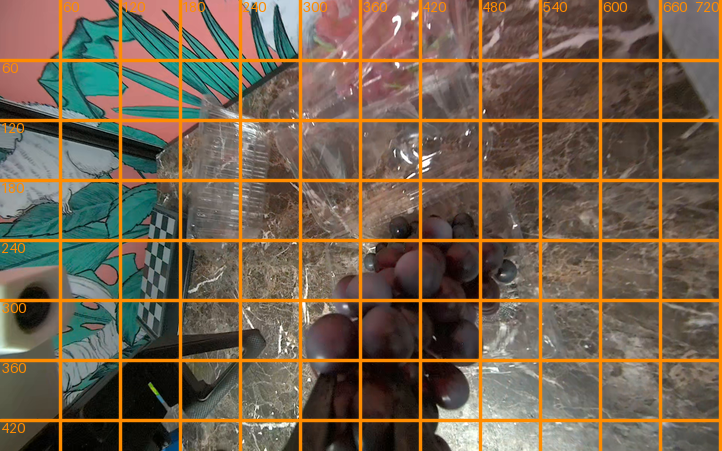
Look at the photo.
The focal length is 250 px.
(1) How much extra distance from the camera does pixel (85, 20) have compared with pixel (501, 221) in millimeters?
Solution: 110mm
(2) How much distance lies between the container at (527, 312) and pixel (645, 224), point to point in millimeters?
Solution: 100mm
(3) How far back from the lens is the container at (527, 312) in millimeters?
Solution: 218mm
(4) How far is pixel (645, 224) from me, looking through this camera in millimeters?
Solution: 184mm
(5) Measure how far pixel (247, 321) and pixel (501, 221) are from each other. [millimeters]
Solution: 391mm
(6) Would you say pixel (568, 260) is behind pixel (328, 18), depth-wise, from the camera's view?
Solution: Nope
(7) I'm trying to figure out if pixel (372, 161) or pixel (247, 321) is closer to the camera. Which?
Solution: Pixel (372, 161)
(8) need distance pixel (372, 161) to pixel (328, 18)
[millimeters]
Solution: 142mm
